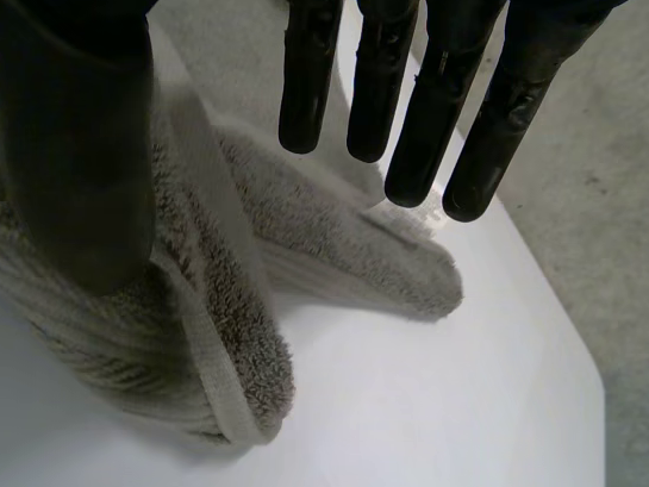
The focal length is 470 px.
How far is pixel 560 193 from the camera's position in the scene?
2.009ft

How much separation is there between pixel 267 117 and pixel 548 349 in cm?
40.4

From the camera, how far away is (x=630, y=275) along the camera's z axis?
0.593 m

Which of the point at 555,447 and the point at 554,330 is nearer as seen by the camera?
the point at 555,447

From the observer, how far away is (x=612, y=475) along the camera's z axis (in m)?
0.652

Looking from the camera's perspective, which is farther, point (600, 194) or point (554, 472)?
point (600, 194)

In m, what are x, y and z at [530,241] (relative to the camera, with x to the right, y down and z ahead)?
(0.278, -0.003, 0.642)

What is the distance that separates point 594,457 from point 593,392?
124mm

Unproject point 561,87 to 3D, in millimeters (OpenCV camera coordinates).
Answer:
(291, -192, 587)

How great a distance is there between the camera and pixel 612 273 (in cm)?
60.2

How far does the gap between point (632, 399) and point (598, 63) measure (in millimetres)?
429

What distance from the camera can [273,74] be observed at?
282 mm

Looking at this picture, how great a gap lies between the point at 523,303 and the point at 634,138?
0.248 meters

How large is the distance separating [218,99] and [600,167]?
0.528 metres

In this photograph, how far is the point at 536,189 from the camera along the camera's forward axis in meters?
0.626

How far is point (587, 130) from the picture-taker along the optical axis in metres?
0.583

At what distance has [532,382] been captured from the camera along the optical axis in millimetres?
415

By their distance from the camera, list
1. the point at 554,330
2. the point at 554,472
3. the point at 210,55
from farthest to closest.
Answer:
the point at 554,330 → the point at 554,472 → the point at 210,55

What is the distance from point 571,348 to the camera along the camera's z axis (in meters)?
0.573

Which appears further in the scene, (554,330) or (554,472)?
(554,330)

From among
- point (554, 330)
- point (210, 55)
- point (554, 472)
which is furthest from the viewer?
point (554, 330)

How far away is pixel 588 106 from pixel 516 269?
0.725ft

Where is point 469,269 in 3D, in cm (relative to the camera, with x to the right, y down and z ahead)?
(13.0, 2.4, 42.5)
